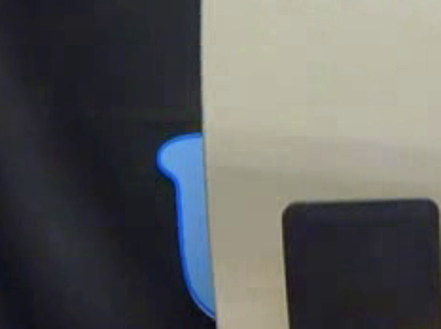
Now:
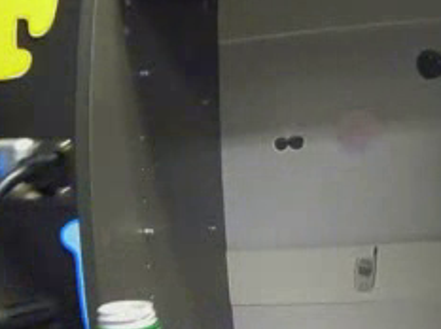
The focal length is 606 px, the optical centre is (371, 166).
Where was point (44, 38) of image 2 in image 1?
out of view
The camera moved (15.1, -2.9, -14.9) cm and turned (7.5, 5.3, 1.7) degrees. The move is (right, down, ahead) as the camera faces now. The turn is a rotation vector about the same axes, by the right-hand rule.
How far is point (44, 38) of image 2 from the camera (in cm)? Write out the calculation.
Match in image 1: out of view, so can't triangulate
Depth ≈ 86.8 cm
